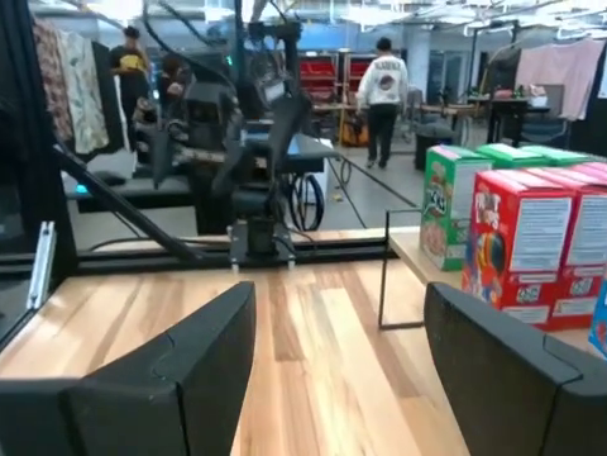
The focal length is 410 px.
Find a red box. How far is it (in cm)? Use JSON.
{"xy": [522, 204], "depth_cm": 29.1}
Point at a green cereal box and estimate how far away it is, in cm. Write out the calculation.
Position in the image: (508, 157)
Opposite edges: (482, 155), (541, 155)
Span in the image = 541 - 482 = 59 px
Actual span ≈ 5.8 cm
Depth = focal length × actual span / span in the image = 410 × 5.8 / 59 = 40.3 cm
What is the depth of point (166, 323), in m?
0.617
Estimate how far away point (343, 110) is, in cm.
489.2
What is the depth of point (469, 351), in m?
0.082
